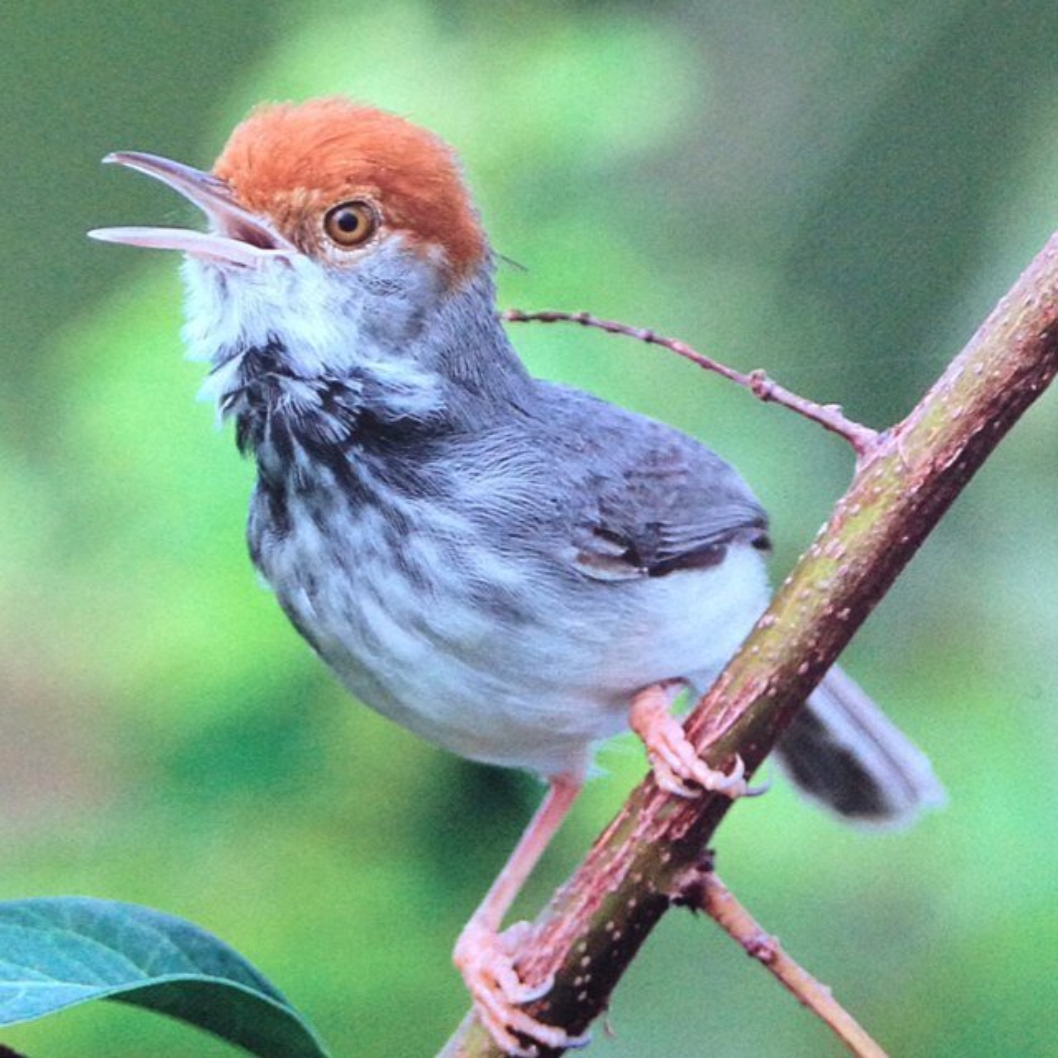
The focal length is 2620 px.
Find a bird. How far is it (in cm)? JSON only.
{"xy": [473, 500], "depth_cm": 20.5}
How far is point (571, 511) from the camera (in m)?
0.21
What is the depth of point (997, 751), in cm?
25.8
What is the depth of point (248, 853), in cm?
24.8
